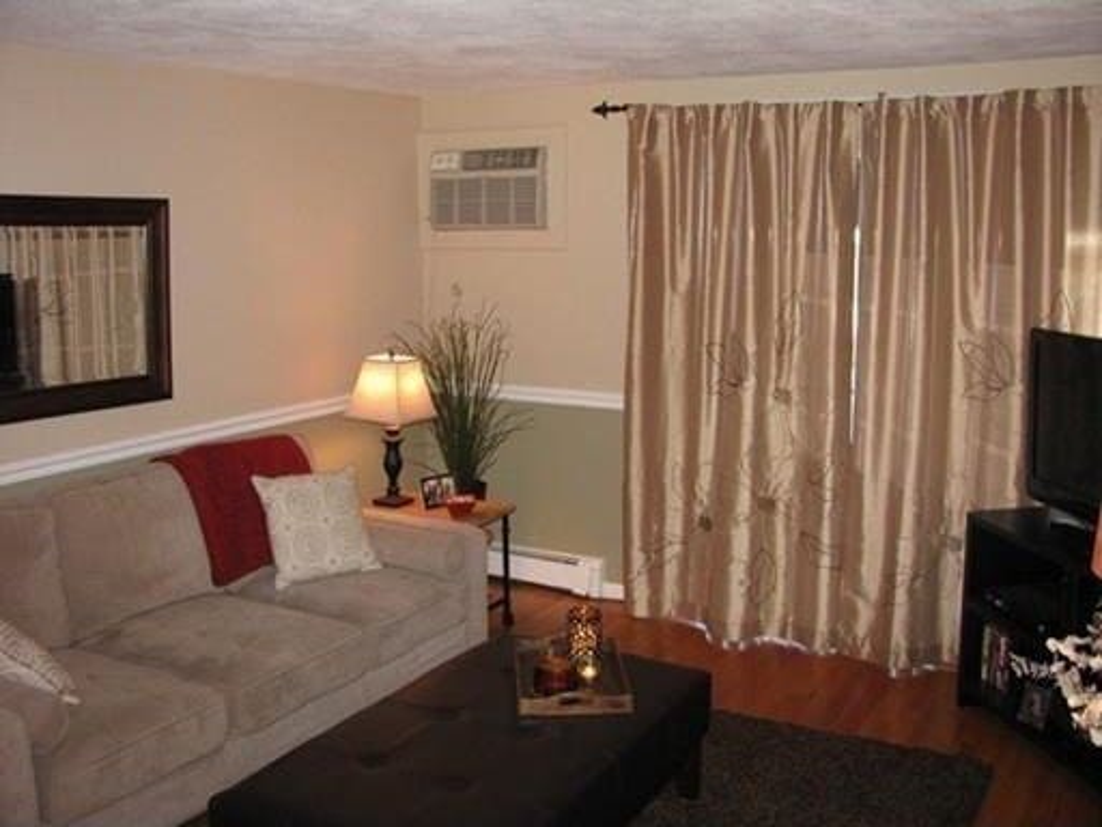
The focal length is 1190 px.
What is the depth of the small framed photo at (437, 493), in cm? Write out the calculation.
Edges: (437, 473), (437, 508)
Real size ≈ 14.1 cm
Apparent size = 508 − 473 = 35 px
Distance from the camera = focal length × real size ÷ apparent size = 1190 × 14.1 ÷ 35 = 479.4 cm
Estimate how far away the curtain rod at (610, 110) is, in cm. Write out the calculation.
Edges: (592, 113), (628, 104)
Real size ≈ 15.4 cm
Apparent size = √((628 − 592)² + (113 − 104)²) = 37 px
Distance from the camera = focal length × real size ÷ apparent size = 1190 × 15.4 ÷ 37 = 495.3 cm
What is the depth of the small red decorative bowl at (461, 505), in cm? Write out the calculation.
Edges: (445, 505), (476, 505)
Real size ≈ 12.4 cm
Apparent size = 476 − 445 = 31 px
Distance from the camera = focal length × real size ÷ apparent size = 1190 × 12.4 ÷ 31 = 476.0 cm
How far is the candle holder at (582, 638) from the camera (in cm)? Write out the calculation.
Edges: (585, 602), (585, 683)
Real size ≈ 23.3 cm
Apparent size = 683 − 602 = 81 px
Distance from the camera = focal length × real size ÷ apparent size = 1190 × 23.3 ÷ 81 = 342.3 cm
